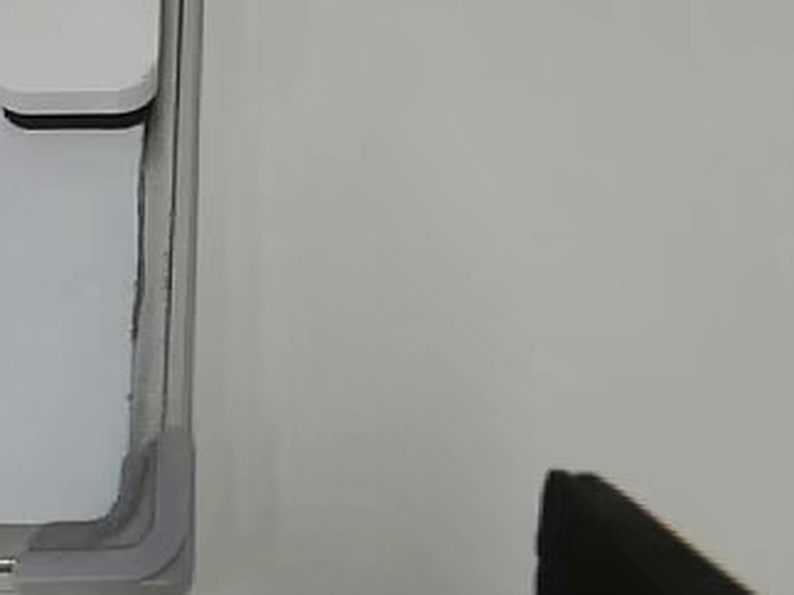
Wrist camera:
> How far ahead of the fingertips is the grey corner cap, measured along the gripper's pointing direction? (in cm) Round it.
Still 17 cm.
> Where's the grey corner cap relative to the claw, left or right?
Left!
